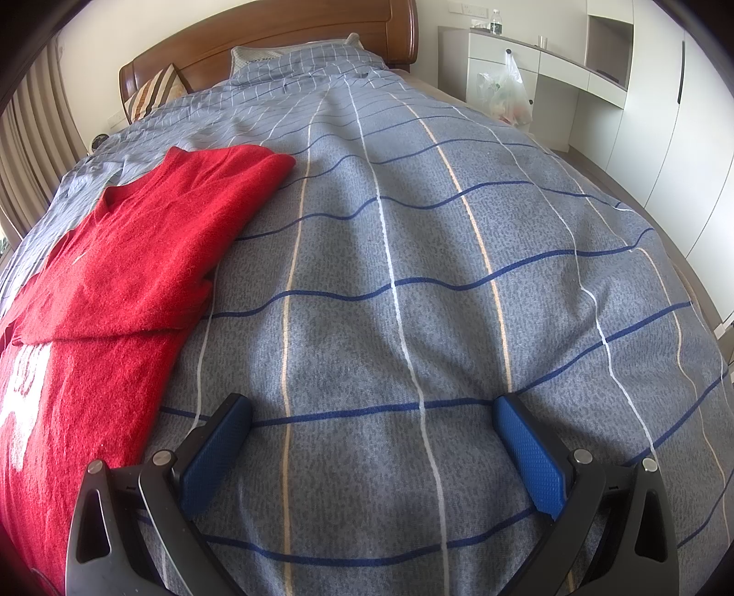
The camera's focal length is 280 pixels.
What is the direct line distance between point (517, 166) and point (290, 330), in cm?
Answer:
16.0 cm
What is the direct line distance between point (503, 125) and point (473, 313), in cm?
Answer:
19.8 cm
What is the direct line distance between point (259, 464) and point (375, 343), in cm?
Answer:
5.9 cm
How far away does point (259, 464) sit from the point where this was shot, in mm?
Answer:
76 mm
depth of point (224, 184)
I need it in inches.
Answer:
6.6 in
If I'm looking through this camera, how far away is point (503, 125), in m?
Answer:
0.184 m
